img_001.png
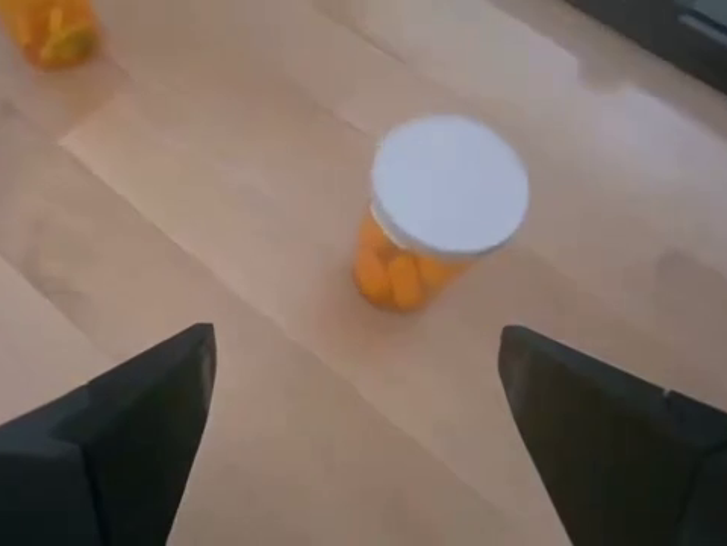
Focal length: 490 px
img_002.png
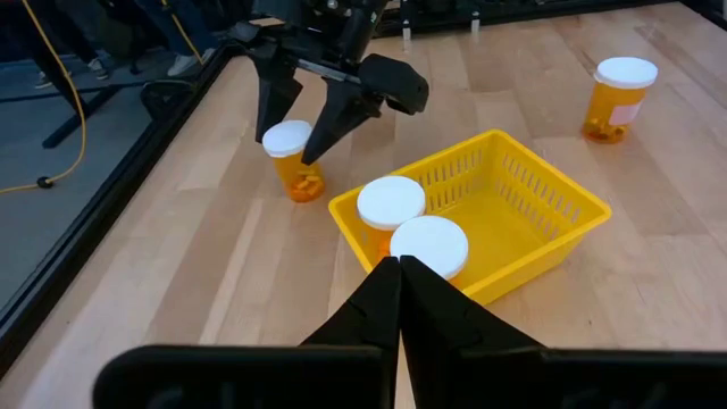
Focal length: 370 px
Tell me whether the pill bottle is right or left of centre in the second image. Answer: right
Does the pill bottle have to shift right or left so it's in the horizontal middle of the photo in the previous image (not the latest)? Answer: right
